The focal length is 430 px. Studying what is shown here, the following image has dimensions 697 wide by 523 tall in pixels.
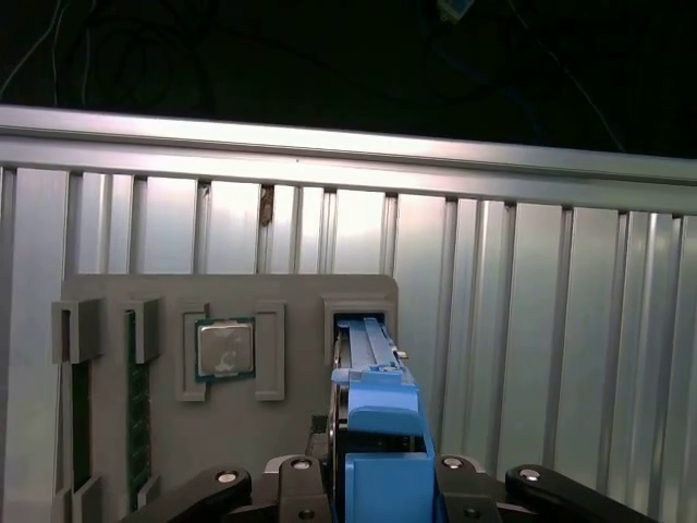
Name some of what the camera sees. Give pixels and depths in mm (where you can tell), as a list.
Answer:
- grey holder [120, 300]: 257 mm
- worktop [543, 328]: 288 mm
- disk [374, 360]

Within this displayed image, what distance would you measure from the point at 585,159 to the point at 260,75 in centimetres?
95.9

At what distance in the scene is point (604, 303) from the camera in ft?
0.953

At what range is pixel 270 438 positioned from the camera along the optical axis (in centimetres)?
26.7

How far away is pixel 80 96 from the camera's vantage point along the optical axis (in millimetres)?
1052

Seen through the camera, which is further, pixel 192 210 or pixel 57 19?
pixel 57 19

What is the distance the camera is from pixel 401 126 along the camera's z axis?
1.095 meters

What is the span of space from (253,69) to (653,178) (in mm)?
996

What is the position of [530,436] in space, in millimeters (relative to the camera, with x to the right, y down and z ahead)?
(123, 114, 289)

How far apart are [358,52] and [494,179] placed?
0.932m

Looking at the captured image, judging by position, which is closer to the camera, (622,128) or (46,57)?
(46,57)

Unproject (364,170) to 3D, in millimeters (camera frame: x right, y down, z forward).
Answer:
(10, -62, 277)

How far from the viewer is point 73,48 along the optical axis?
41.21 inches

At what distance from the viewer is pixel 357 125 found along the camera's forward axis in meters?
1.089

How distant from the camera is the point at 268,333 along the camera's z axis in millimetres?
260

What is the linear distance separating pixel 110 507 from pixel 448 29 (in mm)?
1187

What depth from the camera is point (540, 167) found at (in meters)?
0.283

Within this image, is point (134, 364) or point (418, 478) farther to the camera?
point (134, 364)
